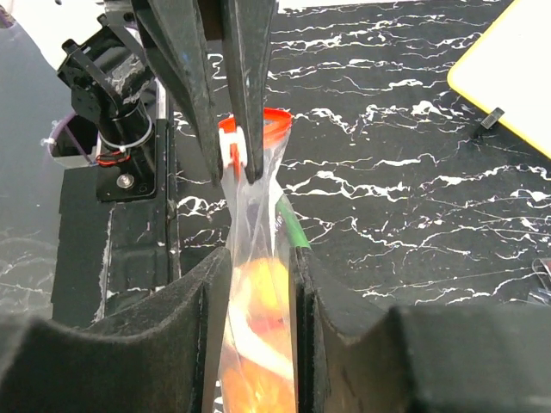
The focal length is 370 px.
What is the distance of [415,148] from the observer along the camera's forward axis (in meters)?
0.495

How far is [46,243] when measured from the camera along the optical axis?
0.413 meters

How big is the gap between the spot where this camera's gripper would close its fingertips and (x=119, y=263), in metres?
0.305

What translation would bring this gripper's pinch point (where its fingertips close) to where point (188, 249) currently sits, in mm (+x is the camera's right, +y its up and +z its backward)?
(-90, -30, -265)

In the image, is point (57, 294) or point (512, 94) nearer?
point (57, 294)

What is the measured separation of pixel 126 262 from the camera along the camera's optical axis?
405 mm

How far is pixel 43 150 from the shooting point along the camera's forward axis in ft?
1.573

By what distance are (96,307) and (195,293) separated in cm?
33.3

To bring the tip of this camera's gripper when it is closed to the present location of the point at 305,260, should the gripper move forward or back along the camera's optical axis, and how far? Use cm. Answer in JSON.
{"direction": "back", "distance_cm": 2.8}

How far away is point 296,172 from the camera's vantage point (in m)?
0.469

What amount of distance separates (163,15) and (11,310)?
0.381 m

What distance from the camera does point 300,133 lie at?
50.2 centimetres

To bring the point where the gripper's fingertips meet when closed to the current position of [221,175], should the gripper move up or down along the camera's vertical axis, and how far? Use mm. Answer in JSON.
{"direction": "up", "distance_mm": 31}

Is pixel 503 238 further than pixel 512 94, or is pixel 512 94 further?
pixel 512 94

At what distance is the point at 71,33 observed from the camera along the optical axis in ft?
1.142

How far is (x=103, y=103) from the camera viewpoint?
1.251 feet

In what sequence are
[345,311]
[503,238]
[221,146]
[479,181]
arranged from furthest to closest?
[479,181]
[503,238]
[221,146]
[345,311]

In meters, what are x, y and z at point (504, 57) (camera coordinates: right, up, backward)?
(0.305, 0.199, -0.491)

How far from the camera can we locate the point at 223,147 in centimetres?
14.9

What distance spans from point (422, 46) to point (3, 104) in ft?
2.072

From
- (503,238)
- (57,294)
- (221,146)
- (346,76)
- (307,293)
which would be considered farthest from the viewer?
(346,76)

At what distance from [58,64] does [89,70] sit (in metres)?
0.040

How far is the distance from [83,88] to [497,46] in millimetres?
513

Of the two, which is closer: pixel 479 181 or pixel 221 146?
pixel 221 146

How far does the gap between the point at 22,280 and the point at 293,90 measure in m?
0.410

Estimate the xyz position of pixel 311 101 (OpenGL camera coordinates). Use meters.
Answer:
(0.051, 0.150, -0.532)

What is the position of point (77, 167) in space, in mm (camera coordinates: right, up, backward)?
(-247, 49, -464)
